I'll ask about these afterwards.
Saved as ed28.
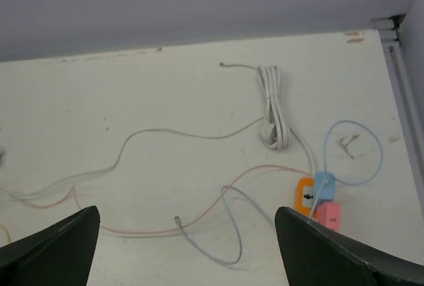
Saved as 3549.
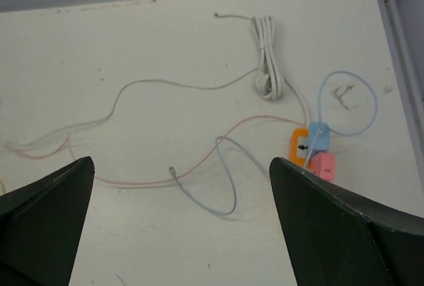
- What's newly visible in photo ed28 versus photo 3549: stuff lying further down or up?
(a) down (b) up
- (b) up
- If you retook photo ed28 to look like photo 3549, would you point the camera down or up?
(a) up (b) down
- (b) down
